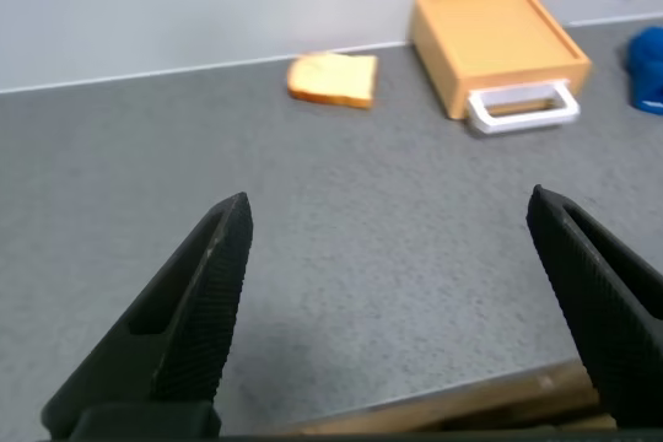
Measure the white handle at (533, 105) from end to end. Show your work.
Physical span: about 15.4 cm
Edge pixels: (469, 113), (575, 100)
Span in the image = sqrt((575 - 469)^2 + (113 - 100)^2) = 107 px
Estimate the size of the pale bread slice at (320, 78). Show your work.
Physical span: about 13.1 cm
Edge pixels: (287, 76), (373, 82)
Span in the image = sqrt((373 - 287)^2 + (82 - 76)^2) = 86 px
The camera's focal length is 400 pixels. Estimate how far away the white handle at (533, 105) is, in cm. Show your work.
Depth = focal length * physical span / span in the image = 400 * 15.4 / 107 = 57.6 cm
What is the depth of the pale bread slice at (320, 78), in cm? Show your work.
Depth = focal length * physical span / span in the image = 400 * 13.1 / 86 = 60.9 cm
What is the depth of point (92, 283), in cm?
43.7
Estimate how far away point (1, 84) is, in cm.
59.8
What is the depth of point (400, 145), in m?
0.558
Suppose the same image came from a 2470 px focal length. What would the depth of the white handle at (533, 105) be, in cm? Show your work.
Depth = focal length * physical span / span in the image = 2470 * 15.4 / 107 = 355.5 cm
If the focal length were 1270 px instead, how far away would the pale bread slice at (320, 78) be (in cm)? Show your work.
Depth = focal length * physical span / span in the image = 1270 * 13.1 / 86 = 193.5 cm
